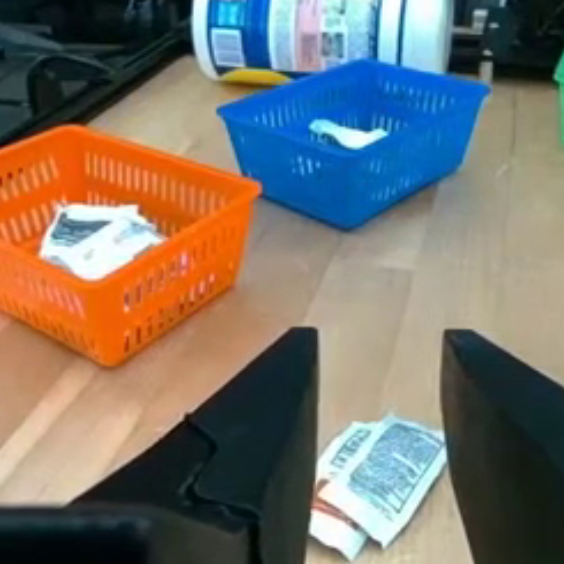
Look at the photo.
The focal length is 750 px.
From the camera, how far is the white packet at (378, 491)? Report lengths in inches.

10.5 in from the camera.

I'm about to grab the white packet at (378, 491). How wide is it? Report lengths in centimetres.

Somewhere near 3.1 cm.

